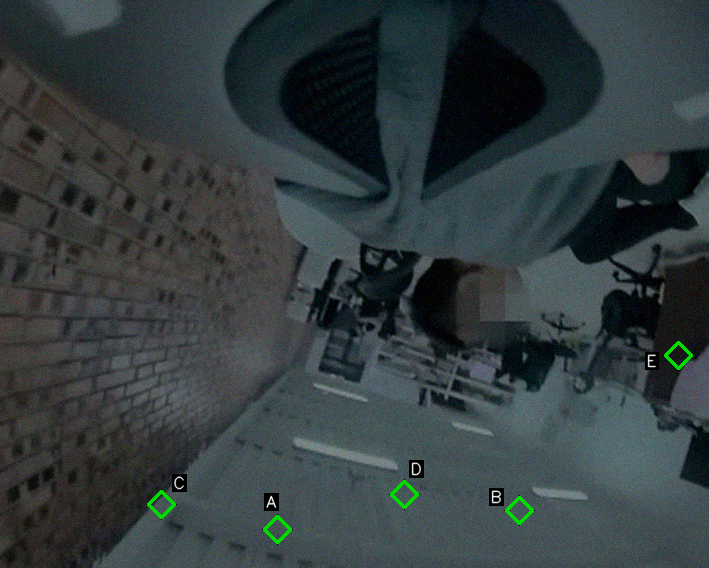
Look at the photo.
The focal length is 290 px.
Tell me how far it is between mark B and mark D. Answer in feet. About 5.3ft
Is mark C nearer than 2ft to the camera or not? No
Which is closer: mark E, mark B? Mark E
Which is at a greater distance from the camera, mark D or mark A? Mark D
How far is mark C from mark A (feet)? About 2.6ft
